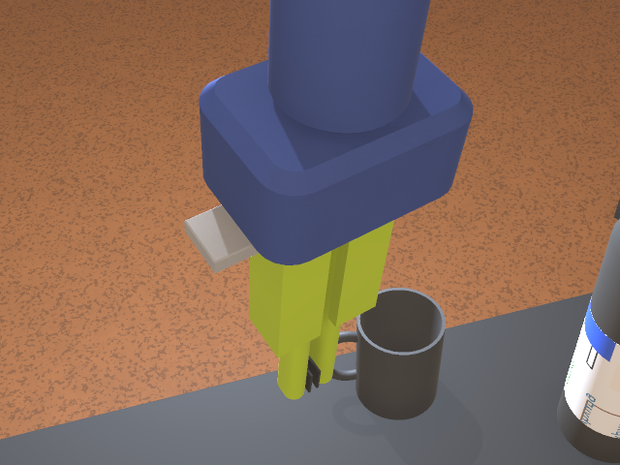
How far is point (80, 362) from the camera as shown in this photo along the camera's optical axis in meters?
1.623

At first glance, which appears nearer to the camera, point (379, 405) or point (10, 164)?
point (379, 405)

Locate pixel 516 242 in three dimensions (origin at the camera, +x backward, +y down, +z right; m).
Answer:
(-1.839, 0.023, 0.460)

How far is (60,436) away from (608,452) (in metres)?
0.508

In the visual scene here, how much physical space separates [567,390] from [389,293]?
0.183 meters

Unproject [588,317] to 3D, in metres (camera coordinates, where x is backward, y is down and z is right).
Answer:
(-0.687, 0.071, 0.232)

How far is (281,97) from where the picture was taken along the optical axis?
22.9 cm

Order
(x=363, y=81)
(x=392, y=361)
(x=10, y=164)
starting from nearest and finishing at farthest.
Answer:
1. (x=363, y=81)
2. (x=392, y=361)
3. (x=10, y=164)

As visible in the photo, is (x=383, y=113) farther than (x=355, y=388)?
No

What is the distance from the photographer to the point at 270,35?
0.222m

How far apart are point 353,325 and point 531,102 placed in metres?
0.931

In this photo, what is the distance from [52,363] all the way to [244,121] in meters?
1.500

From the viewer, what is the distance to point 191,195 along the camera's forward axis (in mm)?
1985

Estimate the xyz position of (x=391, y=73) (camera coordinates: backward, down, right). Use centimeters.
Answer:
(-21.6, -4.2, 2.1)

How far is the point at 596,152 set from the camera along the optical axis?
206.6 cm

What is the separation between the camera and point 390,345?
0.835 metres

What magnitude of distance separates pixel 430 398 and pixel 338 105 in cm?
61.2

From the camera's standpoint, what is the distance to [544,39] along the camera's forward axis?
2469mm

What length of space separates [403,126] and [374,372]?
543mm

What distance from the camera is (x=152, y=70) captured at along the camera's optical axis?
7.864 ft

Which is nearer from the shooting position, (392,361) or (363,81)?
(363,81)

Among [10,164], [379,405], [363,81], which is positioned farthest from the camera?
[10,164]

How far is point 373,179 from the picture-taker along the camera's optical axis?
236mm
